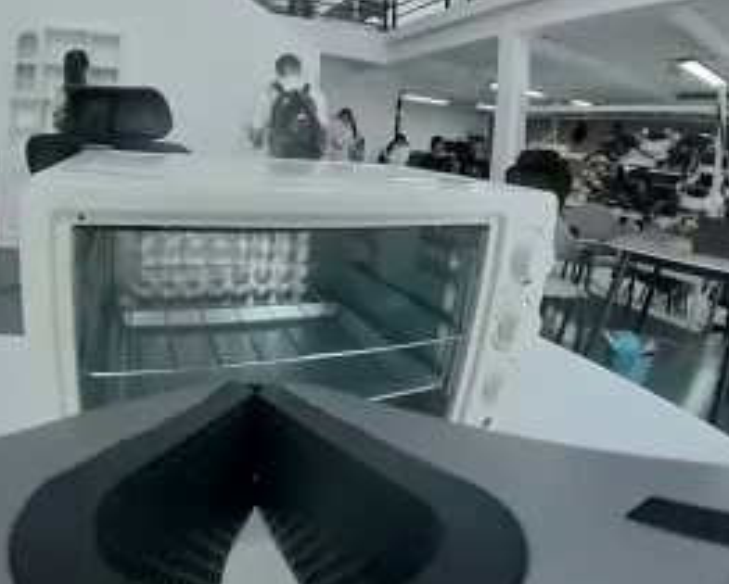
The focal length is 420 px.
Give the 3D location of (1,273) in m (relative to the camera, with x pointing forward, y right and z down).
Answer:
(2.224, -2.424, 0.018)

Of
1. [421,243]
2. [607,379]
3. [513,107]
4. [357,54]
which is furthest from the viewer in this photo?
[357,54]

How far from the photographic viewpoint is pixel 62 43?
2532 millimetres

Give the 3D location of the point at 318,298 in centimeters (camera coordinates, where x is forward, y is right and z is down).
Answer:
(58.2, -6.1, 1.0)

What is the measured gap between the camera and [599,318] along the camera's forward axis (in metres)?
1.975

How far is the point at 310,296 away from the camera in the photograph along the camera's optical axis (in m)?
0.579

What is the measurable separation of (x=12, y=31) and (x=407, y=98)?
22.554ft

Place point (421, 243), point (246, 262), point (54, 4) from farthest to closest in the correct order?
point (54, 4) → point (246, 262) → point (421, 243)

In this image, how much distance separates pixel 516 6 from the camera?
3.756m

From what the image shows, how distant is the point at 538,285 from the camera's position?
41.0 cm

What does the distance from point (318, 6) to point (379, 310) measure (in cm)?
649.6

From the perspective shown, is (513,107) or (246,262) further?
(513,107)

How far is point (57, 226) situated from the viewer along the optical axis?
0.192 meters

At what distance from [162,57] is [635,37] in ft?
16.693

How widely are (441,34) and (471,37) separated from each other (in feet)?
1.942

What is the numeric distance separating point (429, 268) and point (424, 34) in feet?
19.041

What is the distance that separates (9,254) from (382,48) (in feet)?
18.638

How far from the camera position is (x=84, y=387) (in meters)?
0.242

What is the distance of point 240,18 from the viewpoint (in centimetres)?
342.0

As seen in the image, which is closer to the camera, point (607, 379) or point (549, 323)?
point (607, 379)

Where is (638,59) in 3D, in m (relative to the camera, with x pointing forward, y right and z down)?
(5.139, 4.083, -2.962)

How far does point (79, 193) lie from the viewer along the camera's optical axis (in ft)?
0.628

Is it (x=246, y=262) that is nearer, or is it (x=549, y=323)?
(x=246, y=262)
